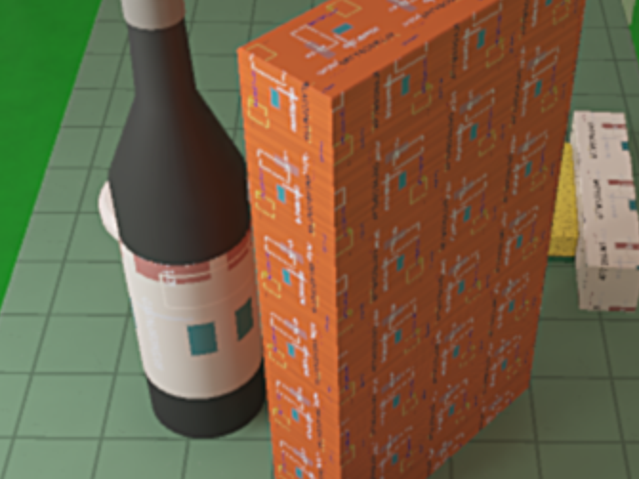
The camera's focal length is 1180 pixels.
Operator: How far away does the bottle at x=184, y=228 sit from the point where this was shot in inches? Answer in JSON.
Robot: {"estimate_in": 25.2}
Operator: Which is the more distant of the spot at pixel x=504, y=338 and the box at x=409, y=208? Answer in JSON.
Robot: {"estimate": "spot at pixel x=504, y=338"}
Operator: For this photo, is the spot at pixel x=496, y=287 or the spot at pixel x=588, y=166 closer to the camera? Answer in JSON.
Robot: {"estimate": "spot at pixel x=496, y=287"}
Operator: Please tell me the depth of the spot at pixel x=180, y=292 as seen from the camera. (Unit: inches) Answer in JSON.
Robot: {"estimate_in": 26.4}
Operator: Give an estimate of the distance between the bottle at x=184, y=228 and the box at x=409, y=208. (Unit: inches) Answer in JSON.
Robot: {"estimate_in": 5.5}
